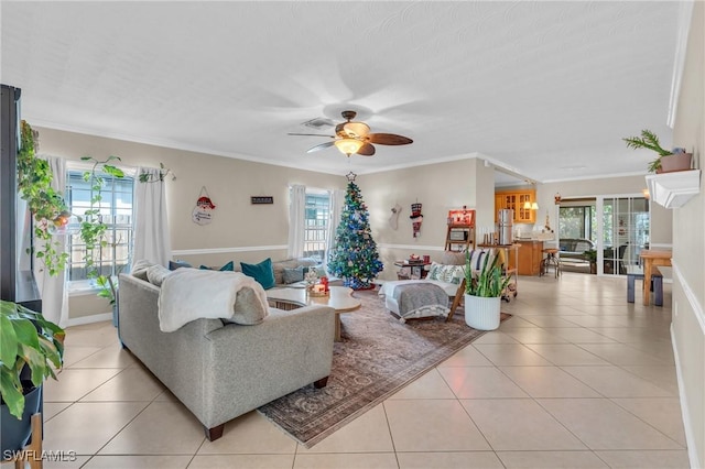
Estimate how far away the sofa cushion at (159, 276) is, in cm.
276.8
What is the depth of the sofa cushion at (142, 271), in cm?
322.9
